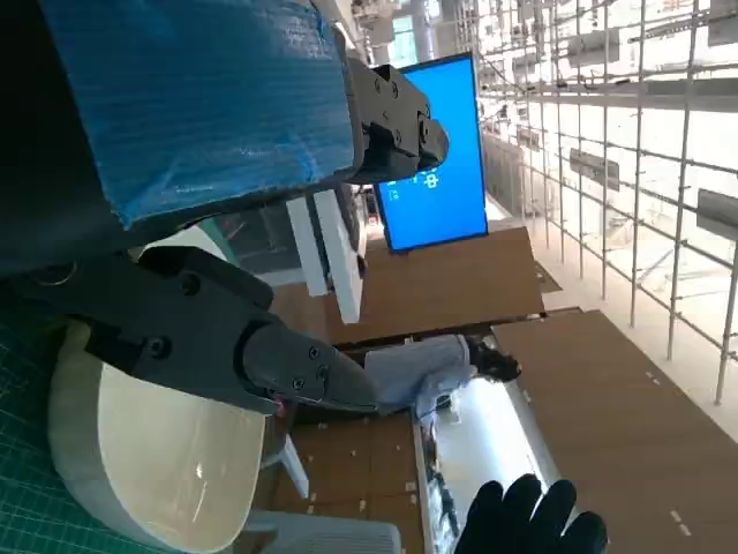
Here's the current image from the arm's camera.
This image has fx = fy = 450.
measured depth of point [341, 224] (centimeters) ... 138.3
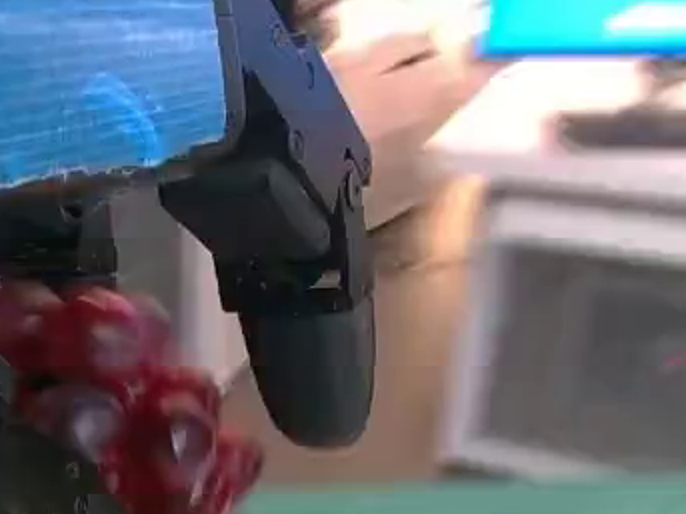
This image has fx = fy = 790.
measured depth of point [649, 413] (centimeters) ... 149.8
